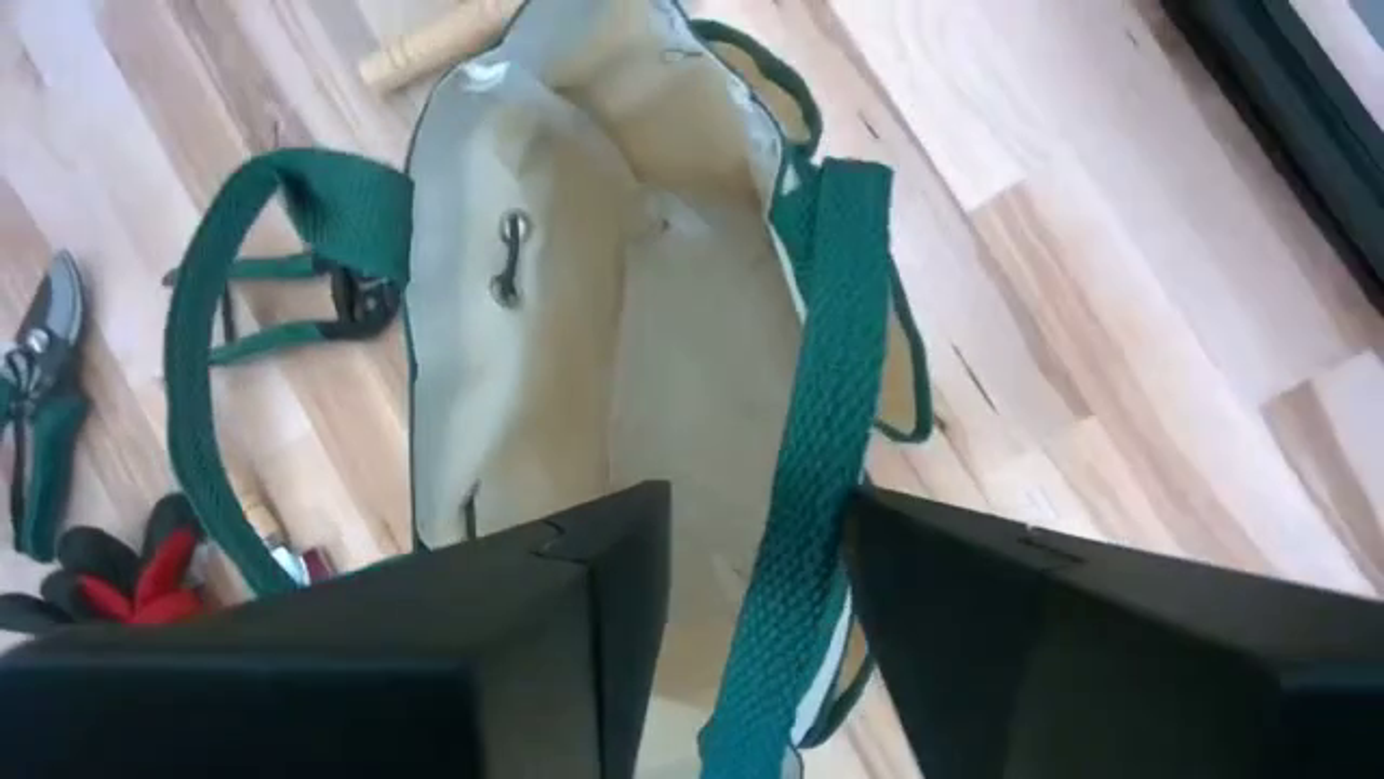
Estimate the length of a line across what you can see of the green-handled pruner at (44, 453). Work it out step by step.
Real size ≈ 15.1 cm
Opposite edges: (44, 280), (44, 559)
Size in the image = 559 - 280 = 279 px
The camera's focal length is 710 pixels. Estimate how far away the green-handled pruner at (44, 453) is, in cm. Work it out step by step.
Distance from the camera = focal length × real size / size in the image = 710 × 15.1 / 279 = 38.4 cm
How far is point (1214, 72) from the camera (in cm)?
25.0
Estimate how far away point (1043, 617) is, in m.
0.06
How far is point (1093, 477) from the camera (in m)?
0.27
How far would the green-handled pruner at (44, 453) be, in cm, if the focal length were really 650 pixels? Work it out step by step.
Distance from the camera = focal length × real size / size in the image = 650 × 15.1 / 279 = 35.2 cm
